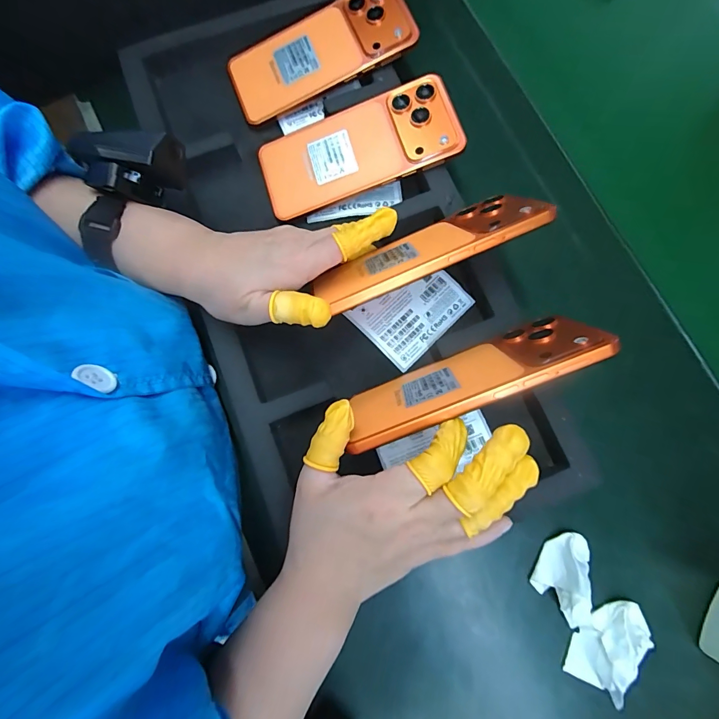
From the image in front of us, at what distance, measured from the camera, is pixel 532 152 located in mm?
350

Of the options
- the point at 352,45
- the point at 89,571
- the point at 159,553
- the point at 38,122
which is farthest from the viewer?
the point at 352,45

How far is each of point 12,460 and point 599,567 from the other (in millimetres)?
356

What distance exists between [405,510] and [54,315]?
0.207m

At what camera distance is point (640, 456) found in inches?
11.50

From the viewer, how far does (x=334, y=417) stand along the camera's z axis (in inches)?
8.53

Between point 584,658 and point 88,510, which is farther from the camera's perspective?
point 584,658

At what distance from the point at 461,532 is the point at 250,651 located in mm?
136

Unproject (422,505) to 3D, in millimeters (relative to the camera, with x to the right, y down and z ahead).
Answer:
(32, 74, 193)

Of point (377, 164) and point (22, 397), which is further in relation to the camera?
point (377, 164)

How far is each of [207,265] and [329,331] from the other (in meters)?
0.102

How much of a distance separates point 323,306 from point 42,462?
0.510ft

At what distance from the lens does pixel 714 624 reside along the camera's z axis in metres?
0.252

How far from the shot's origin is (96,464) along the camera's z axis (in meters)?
0.181

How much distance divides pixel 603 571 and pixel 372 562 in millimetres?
187

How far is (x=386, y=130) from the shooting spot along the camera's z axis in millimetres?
314

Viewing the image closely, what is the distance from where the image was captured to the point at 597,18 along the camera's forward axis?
473 millimetres

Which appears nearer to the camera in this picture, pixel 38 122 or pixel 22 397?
pixel 22 397

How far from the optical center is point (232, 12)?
13.61 inches

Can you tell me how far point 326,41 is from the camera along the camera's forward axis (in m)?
0.337

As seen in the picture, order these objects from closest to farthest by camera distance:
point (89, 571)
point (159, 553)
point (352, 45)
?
point (89, 571), point (159, 553), point (352, 45)

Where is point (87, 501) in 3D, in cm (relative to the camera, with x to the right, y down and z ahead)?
(-12.2, 6.3, 17.1)

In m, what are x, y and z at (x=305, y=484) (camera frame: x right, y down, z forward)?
(-0.030, 0.069, 0.212)
